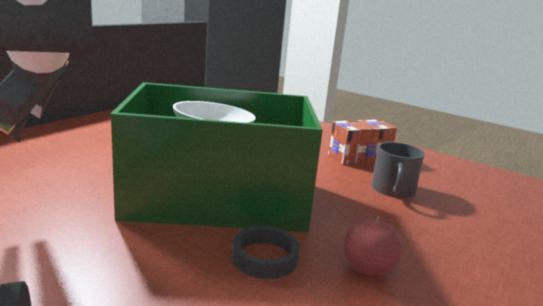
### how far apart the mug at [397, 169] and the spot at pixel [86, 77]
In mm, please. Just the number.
782

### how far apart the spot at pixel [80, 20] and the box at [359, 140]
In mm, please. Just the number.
674

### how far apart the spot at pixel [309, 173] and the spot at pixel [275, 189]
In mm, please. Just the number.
57

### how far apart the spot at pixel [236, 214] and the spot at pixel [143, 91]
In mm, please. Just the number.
281

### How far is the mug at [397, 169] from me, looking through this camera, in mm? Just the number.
846

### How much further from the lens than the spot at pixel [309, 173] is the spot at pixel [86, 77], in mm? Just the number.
453

